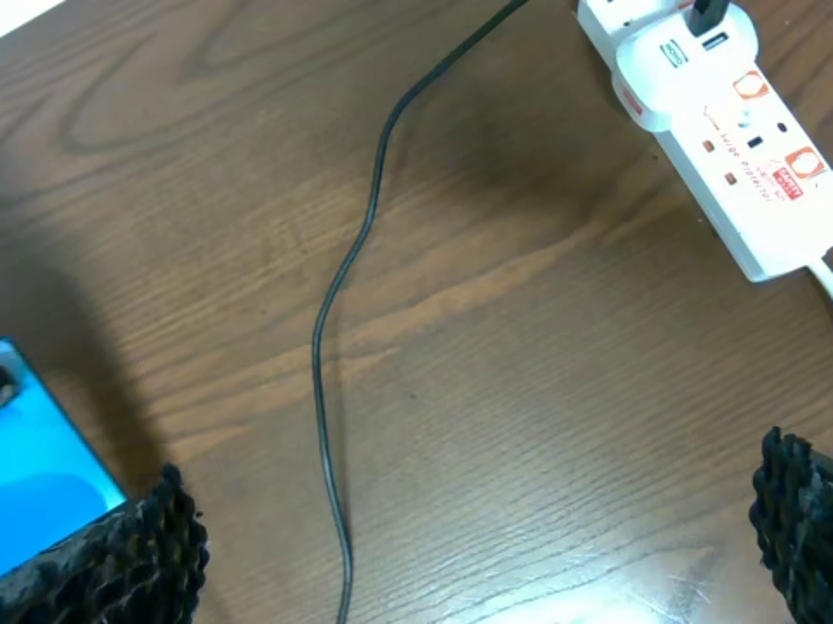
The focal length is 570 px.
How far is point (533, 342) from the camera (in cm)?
33.6
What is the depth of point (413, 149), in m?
0.36
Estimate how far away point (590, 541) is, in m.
0.32
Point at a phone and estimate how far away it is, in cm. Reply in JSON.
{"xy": [21, 486], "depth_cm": 28.0}
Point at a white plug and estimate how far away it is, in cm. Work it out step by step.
Position in the image: (693, 87)
Edge pixels: (665, 149), (772, 88)
Apparent size = sqrt((772 - 665)^2 + (149 - 88)^2) = 123 px
Real size: about 6.6 cm
Depth = focal length * real size / apparent size = 570 * 6.6 / 123 = 30.6 cm
